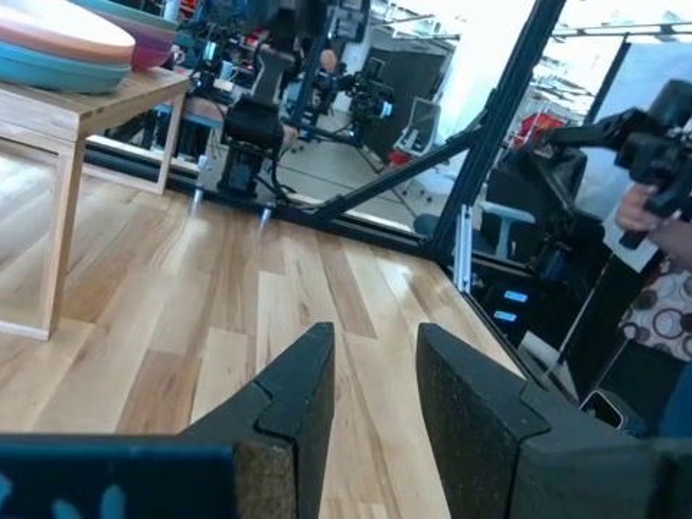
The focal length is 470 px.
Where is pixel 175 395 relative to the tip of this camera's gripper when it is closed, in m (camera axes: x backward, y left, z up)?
(-0.223, 0.132, -0.078)

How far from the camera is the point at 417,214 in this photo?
923 millimetres

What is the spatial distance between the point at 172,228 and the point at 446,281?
427 millimetres

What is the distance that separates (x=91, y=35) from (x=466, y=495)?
1.182 feet

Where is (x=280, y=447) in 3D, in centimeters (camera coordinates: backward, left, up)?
(-4.9, 0.7, -2.0)

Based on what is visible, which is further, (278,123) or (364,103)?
(364,103)

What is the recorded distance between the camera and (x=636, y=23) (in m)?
2.983

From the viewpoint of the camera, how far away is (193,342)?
15.60 inches

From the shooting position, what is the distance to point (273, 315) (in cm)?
48.1

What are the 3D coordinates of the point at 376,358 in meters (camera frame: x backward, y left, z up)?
(-0.472, -0.031, -0.100)

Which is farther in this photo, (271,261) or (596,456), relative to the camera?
(271,261)

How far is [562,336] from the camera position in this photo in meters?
2.934

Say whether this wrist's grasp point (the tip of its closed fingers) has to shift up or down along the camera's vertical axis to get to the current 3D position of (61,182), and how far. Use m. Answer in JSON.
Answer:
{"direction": "up", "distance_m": 0.069}

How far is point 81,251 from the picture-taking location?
465 millimetres

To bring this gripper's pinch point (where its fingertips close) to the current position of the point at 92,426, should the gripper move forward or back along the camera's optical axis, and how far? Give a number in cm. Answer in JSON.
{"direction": "forward", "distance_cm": 17.5}

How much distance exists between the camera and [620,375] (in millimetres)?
2321

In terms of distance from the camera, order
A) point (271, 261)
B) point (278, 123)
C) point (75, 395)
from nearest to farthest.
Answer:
point (75, 395) → point (271, 261) → point (278, 123)

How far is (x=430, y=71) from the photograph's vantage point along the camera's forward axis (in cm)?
390.5

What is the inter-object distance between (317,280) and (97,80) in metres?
0.344

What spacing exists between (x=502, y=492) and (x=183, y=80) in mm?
622

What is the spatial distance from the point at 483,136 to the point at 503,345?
353 mm

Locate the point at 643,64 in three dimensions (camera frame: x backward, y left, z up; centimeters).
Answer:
(-263.9, -167.8, 110.1)

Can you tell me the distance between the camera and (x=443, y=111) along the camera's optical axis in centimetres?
400.6

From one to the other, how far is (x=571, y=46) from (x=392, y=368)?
12.575ft

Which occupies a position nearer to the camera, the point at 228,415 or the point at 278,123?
the point at 228,415

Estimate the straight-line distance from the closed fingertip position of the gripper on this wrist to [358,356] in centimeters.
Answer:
36.2

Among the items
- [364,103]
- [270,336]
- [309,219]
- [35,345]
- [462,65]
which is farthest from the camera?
[462,65]
